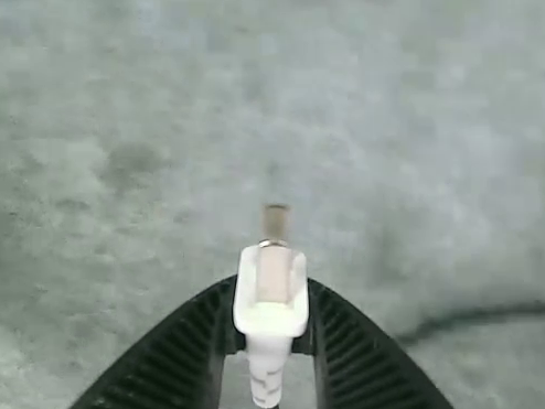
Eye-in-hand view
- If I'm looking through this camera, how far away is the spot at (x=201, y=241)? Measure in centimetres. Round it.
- ~20 centimetres
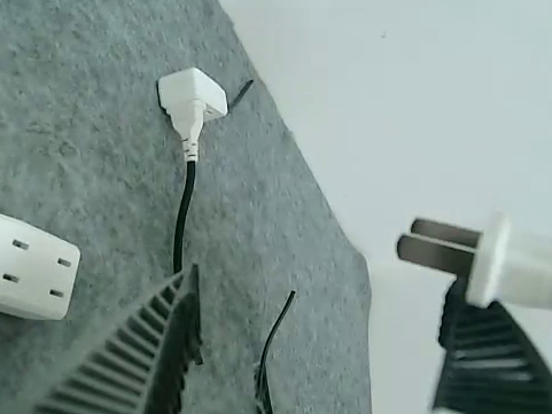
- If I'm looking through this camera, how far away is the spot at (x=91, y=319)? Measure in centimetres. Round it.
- ~23 centimetres
